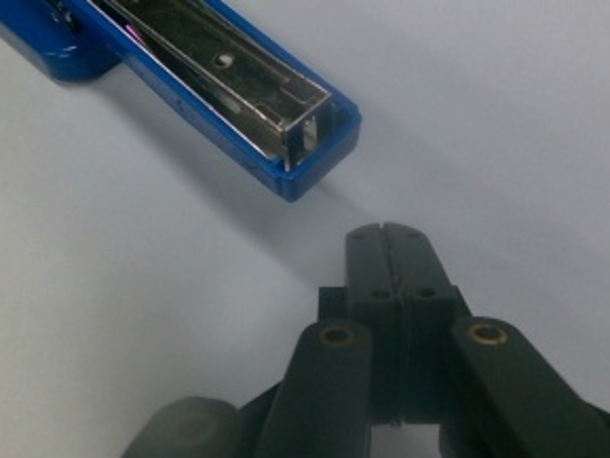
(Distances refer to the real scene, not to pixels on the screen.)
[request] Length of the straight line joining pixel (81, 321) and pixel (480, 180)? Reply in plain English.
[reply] Around 4.4 in, point to point.
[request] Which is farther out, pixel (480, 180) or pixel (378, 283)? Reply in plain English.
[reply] I think pixel (480, 180).
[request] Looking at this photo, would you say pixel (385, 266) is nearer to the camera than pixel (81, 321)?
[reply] Yes.
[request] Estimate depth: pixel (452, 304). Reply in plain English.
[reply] Approximately 2.9 in.
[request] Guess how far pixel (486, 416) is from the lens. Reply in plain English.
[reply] I'd estimate 2.2 in.
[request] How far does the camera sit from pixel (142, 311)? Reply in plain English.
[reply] Pixel (142, 311) sits about 4.6 in away.
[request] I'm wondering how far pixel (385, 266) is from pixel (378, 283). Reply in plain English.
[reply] Somewhere around 0.2 in.
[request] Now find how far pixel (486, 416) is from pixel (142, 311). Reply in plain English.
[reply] Close to 3.5 in.
